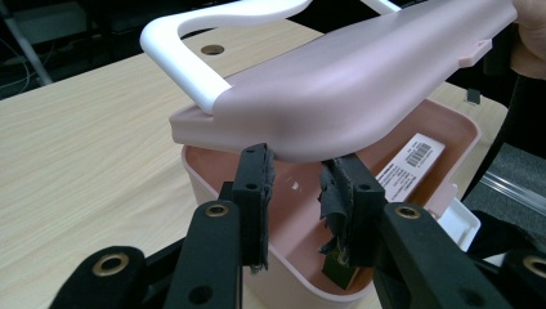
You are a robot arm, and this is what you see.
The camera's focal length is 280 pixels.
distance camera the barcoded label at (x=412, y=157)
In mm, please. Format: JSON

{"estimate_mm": 251}

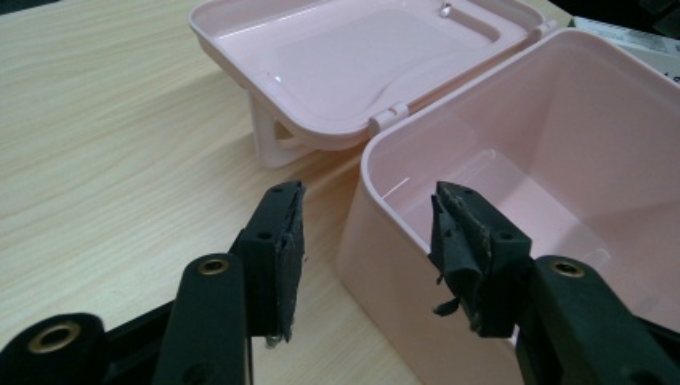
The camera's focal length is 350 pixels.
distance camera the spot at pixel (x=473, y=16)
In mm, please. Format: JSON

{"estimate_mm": 269}

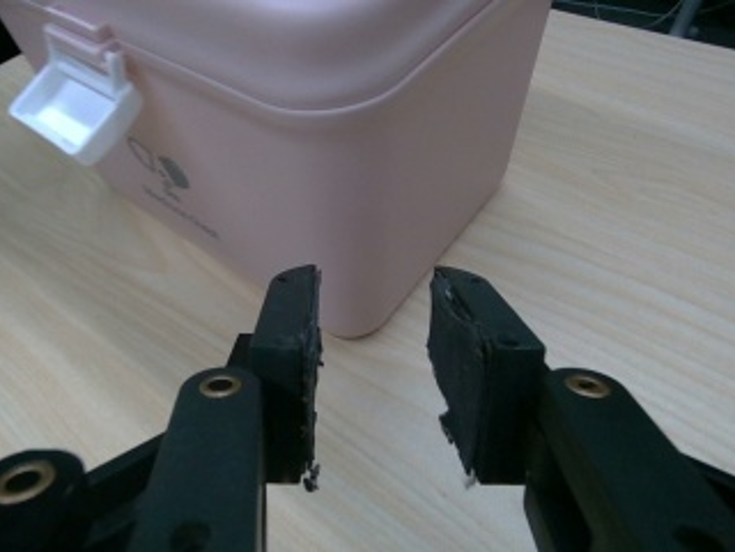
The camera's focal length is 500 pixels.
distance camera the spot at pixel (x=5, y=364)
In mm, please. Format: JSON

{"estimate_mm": 226}

